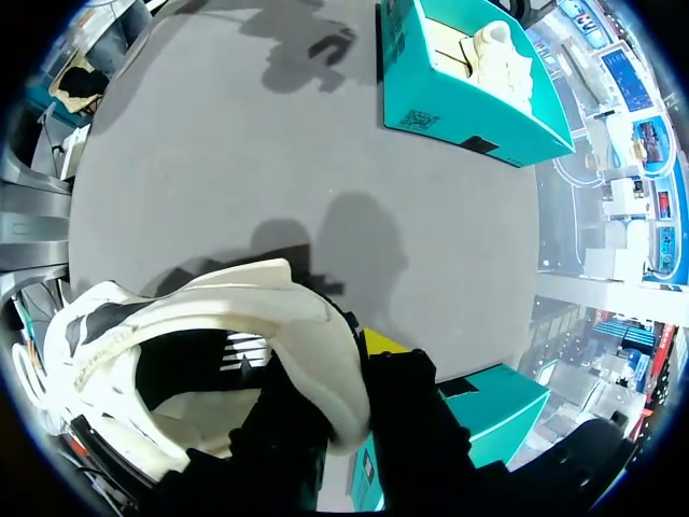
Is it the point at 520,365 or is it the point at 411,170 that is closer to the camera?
the point at 411,170

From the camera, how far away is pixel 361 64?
0.915ft

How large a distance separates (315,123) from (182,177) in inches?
7.81

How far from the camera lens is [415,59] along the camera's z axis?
177 mm

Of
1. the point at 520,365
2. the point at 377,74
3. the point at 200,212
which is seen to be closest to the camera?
the point at 200,212

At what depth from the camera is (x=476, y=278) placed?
0.32 metres

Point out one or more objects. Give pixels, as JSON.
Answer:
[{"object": "shoe", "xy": [237, 323]}]

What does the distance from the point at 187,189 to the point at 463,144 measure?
40.9 centimetres

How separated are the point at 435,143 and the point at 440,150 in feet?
0.04

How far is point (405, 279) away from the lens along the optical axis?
0.981 ft

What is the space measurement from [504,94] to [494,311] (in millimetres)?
421

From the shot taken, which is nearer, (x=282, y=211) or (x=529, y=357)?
(x=282, y=211)

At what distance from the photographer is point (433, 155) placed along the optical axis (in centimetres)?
30.3

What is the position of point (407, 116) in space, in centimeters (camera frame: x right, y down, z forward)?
(7.3, -16.6, 24.9)

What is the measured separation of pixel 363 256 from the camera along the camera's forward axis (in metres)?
0.29

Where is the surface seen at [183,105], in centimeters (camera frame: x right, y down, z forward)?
(-25.7, -22.2, 23.0)

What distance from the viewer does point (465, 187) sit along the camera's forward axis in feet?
1.03

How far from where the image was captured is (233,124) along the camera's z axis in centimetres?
25.0
